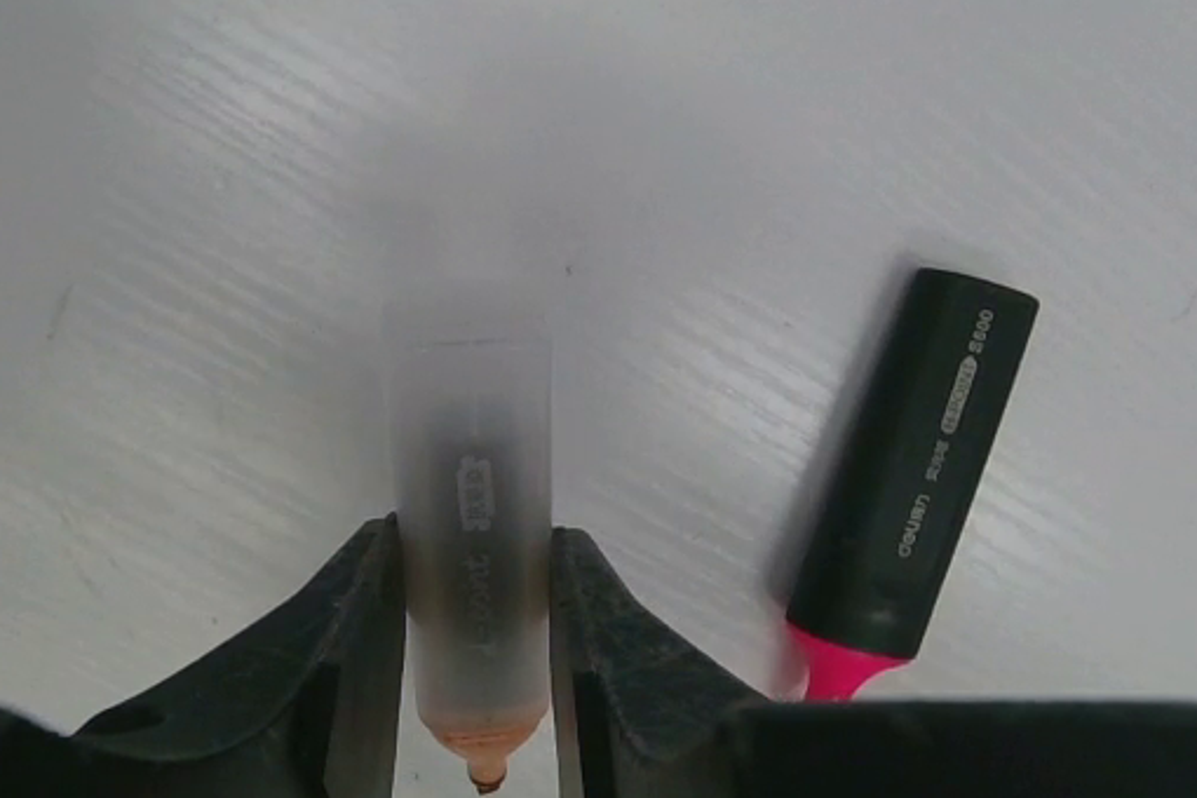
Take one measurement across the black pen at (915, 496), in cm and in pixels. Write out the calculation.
Physical size ≈ 2.6 cm
Edges: (832, 466), (967, 515)
Size in the image = √((967 − 832)² + (515 − 466)²) = 144 px
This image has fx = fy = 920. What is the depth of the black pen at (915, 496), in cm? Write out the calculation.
Depth = focal length × physical size / size in the image = 920 × 2.6 / 144 = 16.6 cm
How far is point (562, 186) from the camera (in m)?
0.165
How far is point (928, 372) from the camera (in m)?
0.167
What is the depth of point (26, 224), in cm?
16.1
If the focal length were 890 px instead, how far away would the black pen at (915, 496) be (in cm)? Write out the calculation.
Depth = focal length × physical size / size in the image = 890 × 2.6 / 144 = 16.1 cm
